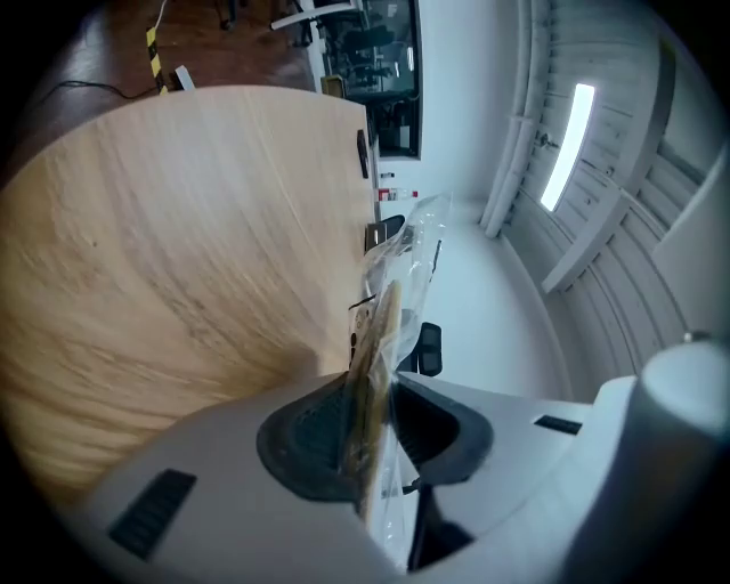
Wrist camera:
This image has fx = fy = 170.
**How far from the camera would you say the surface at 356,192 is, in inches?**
15.5

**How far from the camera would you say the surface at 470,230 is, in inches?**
94.7

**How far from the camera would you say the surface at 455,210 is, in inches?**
97.2

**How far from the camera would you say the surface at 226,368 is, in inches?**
2.5

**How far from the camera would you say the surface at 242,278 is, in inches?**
3.0

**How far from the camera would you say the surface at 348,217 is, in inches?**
12.4

